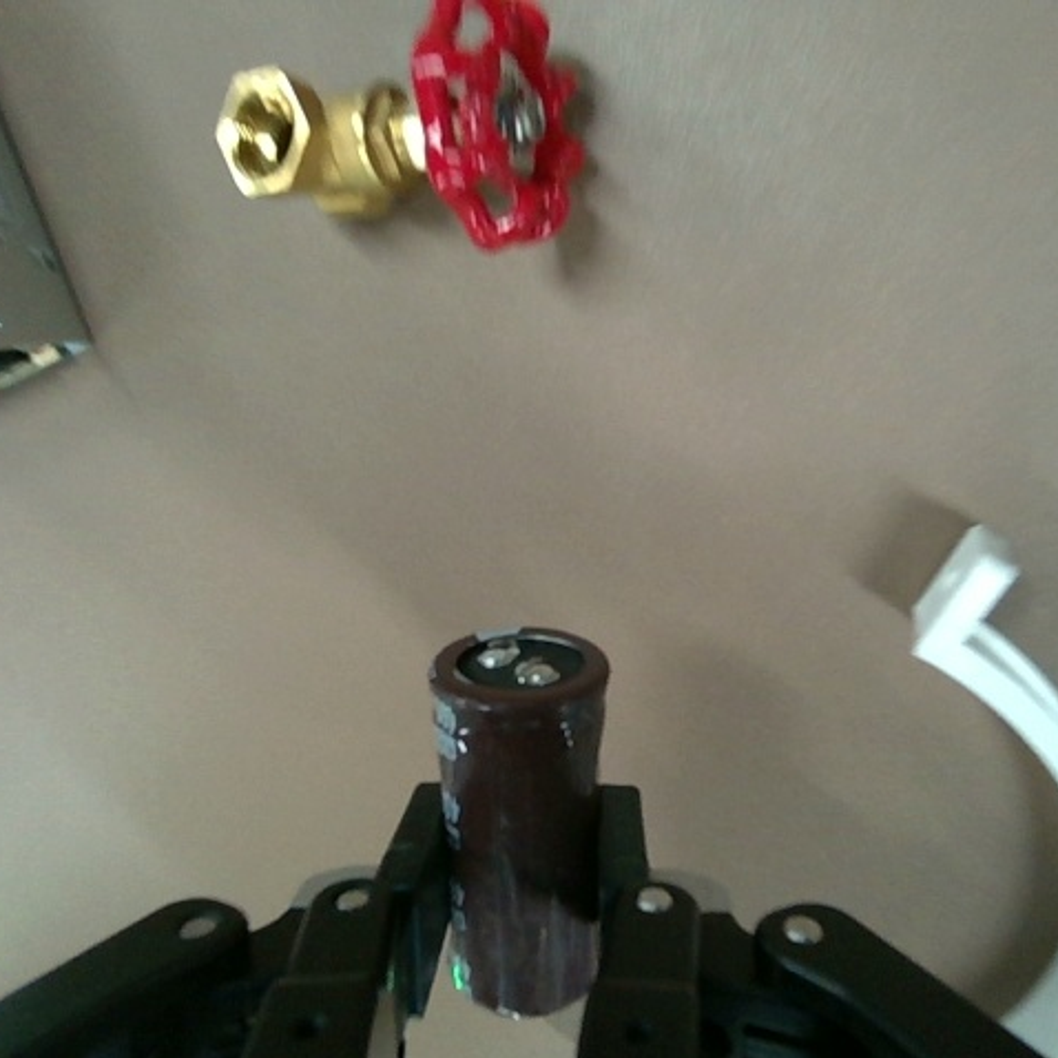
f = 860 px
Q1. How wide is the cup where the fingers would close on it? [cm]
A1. no cup visible

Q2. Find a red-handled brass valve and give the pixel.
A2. (494, 122)

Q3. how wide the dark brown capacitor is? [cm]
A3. 2.4

